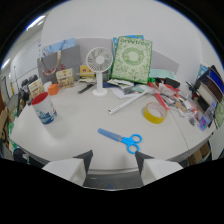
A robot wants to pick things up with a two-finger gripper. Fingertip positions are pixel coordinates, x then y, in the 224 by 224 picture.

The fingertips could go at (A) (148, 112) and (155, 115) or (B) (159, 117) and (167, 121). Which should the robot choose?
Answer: B

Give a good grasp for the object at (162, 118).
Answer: [[160, 116], [166, 120]]

